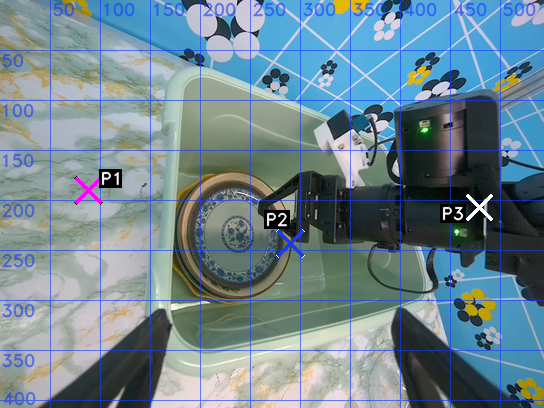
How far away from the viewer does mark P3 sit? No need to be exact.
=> 179 millimeters.
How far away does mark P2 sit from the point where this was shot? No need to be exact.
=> 381 millimeters.
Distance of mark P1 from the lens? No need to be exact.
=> 314 millimeters.
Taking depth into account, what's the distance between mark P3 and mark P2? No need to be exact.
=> 250 millimeters.
